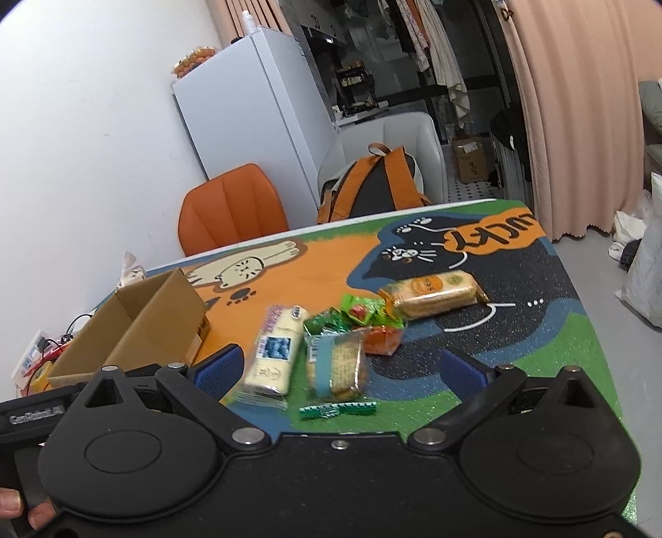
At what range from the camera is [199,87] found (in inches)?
43.00

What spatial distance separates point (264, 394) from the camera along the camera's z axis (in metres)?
0.26

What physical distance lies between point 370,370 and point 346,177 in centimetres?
75.8

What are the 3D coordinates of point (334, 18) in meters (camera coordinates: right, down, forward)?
(-0.036, -2.499, 2.288)

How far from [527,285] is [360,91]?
123.95 inches

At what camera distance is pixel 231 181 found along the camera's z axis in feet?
4.03

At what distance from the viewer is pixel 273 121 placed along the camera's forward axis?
44.50 inches

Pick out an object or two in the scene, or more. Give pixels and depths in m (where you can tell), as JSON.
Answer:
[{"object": "blue band", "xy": [323, 367]}, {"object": "white fridge", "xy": [256, 124], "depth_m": 1.148}, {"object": "orange-labelled cake pack", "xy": [434, 292], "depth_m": 0.284}, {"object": "long cream pack", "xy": [273, 350], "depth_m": 0.288}, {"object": "small green candy", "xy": [337, 410], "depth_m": 0.231}]

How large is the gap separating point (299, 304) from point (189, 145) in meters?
1.26

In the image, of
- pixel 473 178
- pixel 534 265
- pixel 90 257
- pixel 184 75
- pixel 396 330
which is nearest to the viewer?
pixel 396 330

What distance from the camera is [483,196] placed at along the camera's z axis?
2306 mm

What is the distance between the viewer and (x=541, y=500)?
0.104 ft

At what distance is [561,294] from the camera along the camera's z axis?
0.817 ft

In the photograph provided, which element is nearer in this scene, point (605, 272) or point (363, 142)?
point (363, 142)

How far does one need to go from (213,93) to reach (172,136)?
274mm

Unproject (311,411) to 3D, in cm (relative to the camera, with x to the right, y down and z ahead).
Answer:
(-2.2, 11.3, 23.6)

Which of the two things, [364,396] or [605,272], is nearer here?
[364,396]

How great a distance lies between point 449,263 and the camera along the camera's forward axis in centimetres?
36.6
